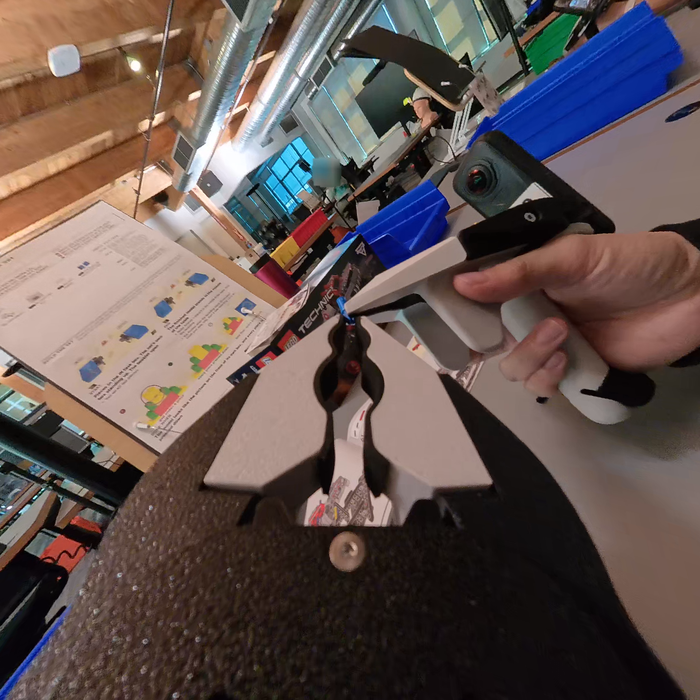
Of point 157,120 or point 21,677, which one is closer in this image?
point 21,677

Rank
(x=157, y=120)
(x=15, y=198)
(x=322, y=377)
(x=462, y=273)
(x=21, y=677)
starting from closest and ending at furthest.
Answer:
(x=21, y=677) → (x=322, y=377) → (x=462, y=273) → (x=15, y=198) → (x=157, y=120)

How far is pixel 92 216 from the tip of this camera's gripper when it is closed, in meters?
0.653

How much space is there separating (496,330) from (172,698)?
155 millimetres

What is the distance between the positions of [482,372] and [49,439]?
869 millimetres

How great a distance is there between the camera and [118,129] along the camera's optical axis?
12.470 ft

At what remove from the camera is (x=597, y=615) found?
1.81 inches

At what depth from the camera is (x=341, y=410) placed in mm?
428

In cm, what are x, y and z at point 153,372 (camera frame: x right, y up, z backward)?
(-29.5, -3.4, -44.1)

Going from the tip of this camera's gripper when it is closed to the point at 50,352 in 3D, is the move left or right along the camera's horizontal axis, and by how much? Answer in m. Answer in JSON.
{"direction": "left", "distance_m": 0.426}

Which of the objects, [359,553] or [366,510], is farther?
[366,510]

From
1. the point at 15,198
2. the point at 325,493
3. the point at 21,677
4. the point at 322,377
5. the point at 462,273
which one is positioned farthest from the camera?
the point at 15,198

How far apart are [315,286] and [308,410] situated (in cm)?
37.1

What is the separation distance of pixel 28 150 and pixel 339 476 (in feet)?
16.828

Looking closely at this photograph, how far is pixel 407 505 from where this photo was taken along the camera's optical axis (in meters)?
0.070

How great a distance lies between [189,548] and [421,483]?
0.046 m

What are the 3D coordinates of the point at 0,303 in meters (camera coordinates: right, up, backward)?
(-0.519, 0.069, -0.436)

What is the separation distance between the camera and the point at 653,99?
463 mm

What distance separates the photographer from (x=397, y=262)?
58.6cm

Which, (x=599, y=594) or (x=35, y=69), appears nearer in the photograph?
(x=599, y=594)

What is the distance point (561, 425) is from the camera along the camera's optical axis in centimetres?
22.0

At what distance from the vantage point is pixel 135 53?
3.516 meters

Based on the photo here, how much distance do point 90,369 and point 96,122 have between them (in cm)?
511.7

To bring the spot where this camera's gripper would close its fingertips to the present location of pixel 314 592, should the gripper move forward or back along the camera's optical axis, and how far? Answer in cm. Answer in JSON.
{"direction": "back", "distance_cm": 10.7}

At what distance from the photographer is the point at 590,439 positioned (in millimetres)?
202

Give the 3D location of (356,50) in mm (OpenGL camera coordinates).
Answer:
(23, 1010, -990)

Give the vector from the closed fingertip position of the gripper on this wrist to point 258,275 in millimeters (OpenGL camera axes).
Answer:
(-205, 152, -504)
